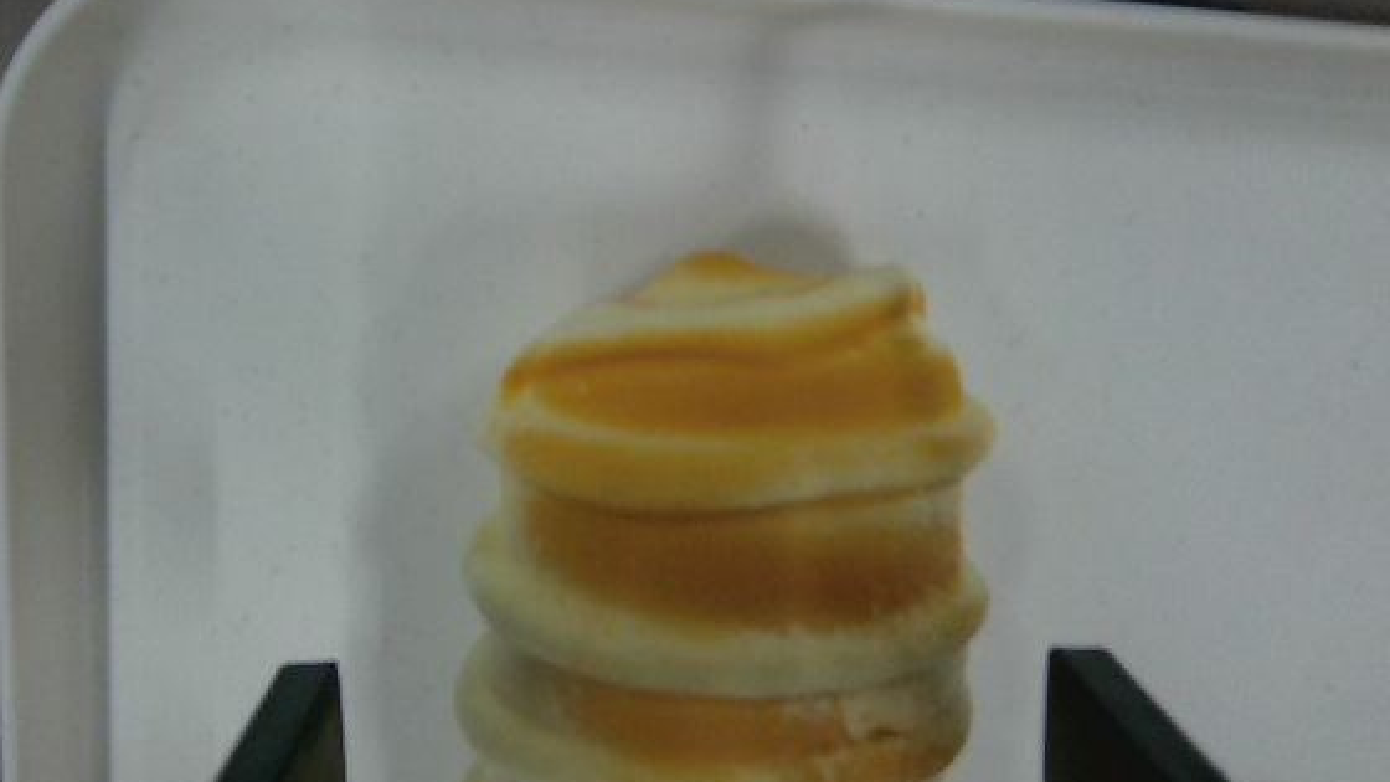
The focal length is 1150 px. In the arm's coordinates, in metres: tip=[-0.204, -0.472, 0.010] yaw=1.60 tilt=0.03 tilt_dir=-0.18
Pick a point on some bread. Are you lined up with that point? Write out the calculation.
Bread: at (721, 515)
Where the gripper would land: (685, 678)
Gap right in the picture ≈ 0.003 m
Gap up in the picture ≈ 0.033 m
Picture right, in the arm's axes = (cos(yaw), sin(yaw)) = (cos(1.60), sin(1.60)) = (-0.029, 1.000)
Picture up, in the arm's axes = (-sin(yaw), cos(yaw)) = (-1.000, -0.029)
Move = gap right · picture right + gap up · picture up = 0.003 · (-0.029, 1.000) + 0.033 · (-1.000, -0.029) = (-0.033, 0.002) m
Goal = tip + move = (-0.204, -0.472) + (-0.033, 0.002) = (-0.237, -0.470) m
Length of the move = √((-0.033)² + 0.002²) = 0.033 m
Lined up (within 0.02 m)? 0.033 ≥ 0.02, so no
